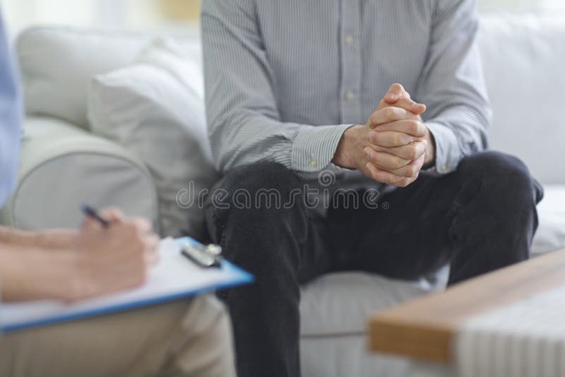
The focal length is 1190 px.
1. From the camera, how far is the white throw pillow near x=159, y=128?
[a] 2.42 m
[b] 5.14 m
[a]
2. is point x=381, y=164 further away than 4.9 m from cam
[a] Yes
[b] No
[b]
3. Point x=109, y=186 is how far from the camera?
[a] 2.25 m
[b] 4.82 m
[a]
4. does point x=239, y=117 exceed 1 m in distance from the camera
[a] Yes
[b] No
[a]
5. Estimate the true distance between point x=109, y=186 and the white throw pillow near x=159, y=128.
[a] 0.22 m
[b] 0.48 m
[a]
6. Taking depth into account, what's the distance between point x=309, y=17 and point x=381, y=164?
[a] 0.43 m
[b] 0.23 m
[a]
7. Quick one: depth of point x=309, y=17?
[a] 2.43 m
[b] 5.01 m
[c] 7.20 m
[d] 3.49 m
[a]
